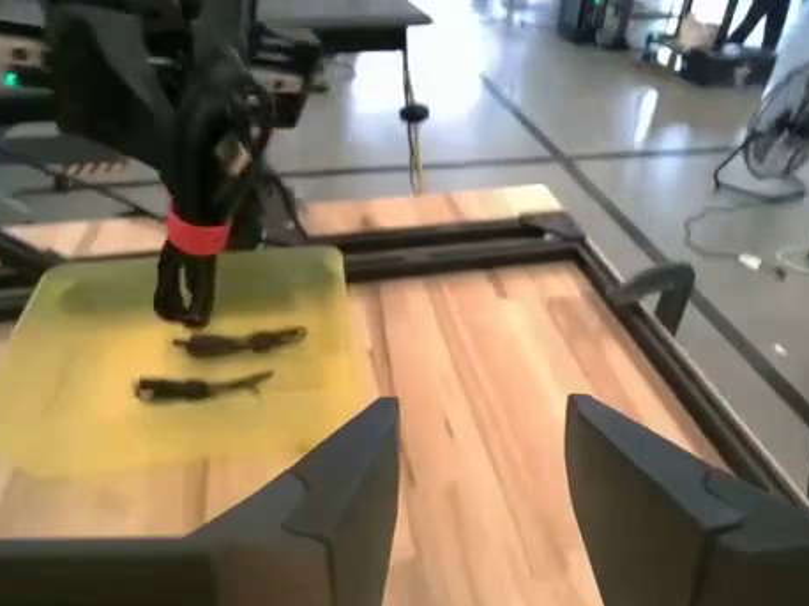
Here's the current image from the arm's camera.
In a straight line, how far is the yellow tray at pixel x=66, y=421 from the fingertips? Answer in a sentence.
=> The gap between the jaw tips and the yellow tray at pixel x=66, y=421 is about 36.2 centimeters.
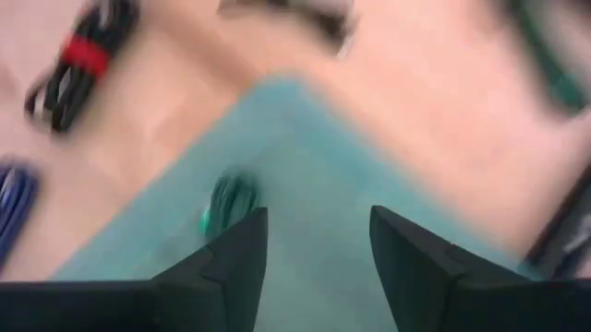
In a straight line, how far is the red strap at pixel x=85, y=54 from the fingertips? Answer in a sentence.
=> The gap between the jaw tips and the red strap at pixel x=85, y=54 is about 22.8 centimeters.
